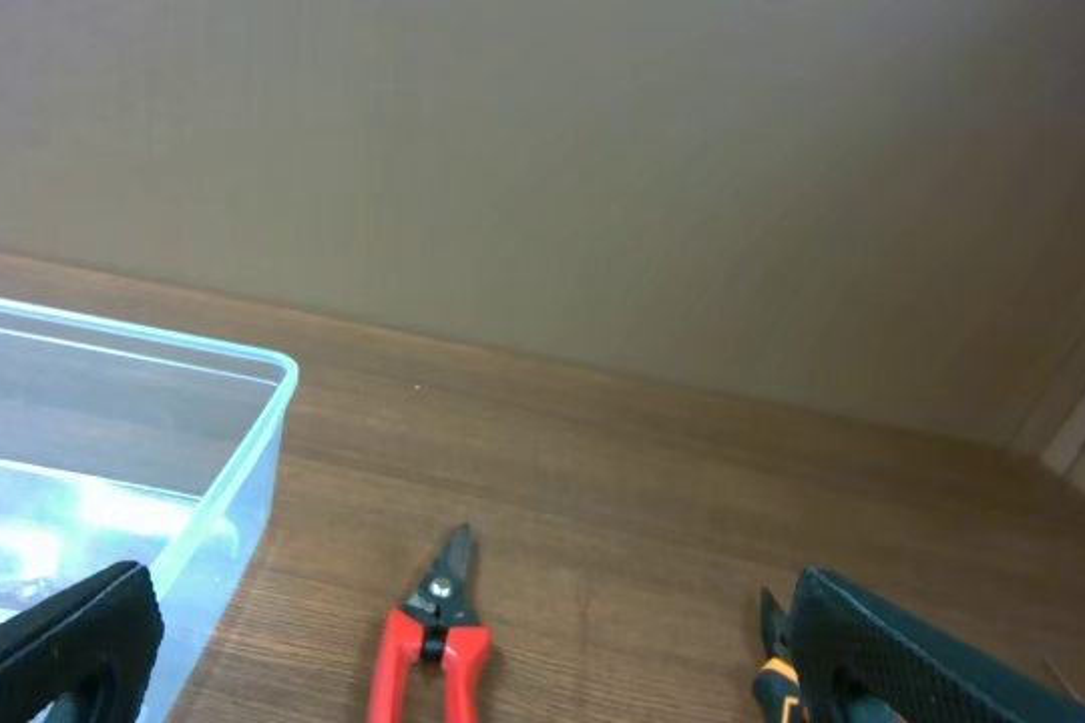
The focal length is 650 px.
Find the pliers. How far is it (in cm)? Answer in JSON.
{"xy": [435, 631], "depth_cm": 30.7}
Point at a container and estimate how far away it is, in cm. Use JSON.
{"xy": [61, 434], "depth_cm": 36.0}
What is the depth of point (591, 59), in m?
0.52
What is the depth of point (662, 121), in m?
0.54
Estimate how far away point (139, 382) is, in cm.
34.4
